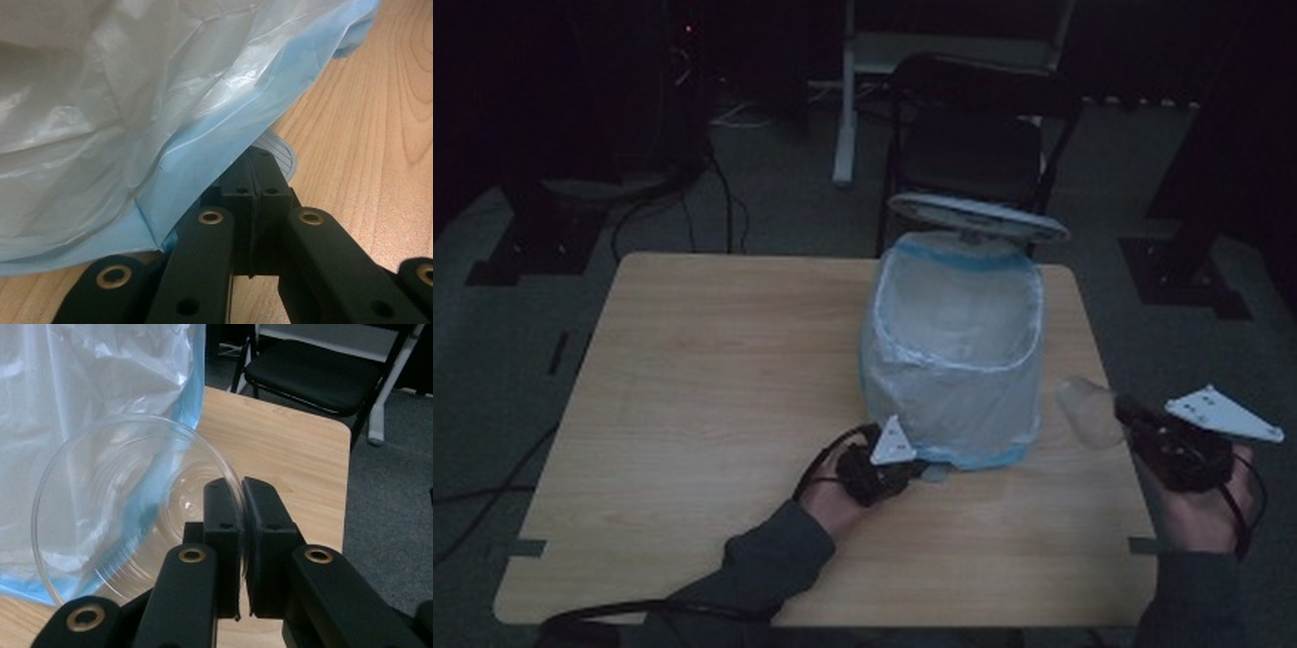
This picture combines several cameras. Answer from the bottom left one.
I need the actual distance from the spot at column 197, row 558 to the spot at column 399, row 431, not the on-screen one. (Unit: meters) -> 1.824 m
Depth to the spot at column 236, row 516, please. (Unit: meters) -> 0.087 m
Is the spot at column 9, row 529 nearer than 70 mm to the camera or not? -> Nope
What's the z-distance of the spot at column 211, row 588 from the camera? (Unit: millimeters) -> 62 mm
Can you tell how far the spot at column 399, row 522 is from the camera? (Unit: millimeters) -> 1178 mm
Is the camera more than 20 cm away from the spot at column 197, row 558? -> Nope
